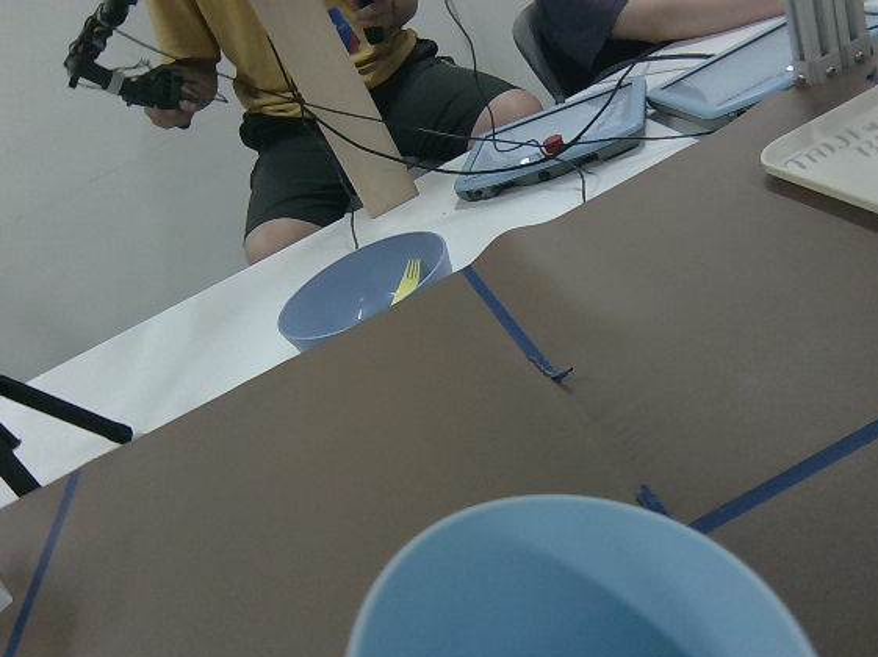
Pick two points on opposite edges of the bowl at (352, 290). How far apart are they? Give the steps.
Real span ~ 19.5 cm
Edge pixels: (279, 326), (444, 242)
Span in pixels = sqrt((444 - 279)**2 + (326 - 242)**2) = 185 px
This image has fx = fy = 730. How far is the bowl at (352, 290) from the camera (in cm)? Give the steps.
Distance from the camera = focal length * real span / span in pixels = 730 * 19.5 / 185 = 76.9 cm
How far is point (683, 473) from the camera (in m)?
0.38
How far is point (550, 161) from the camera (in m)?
1.02
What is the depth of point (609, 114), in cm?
106.3
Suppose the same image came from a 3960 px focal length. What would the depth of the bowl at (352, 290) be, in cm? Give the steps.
Distance from the camera = focal length * real span / span in pixels = 3960 * 19.5 / 185 = 417.4 cm
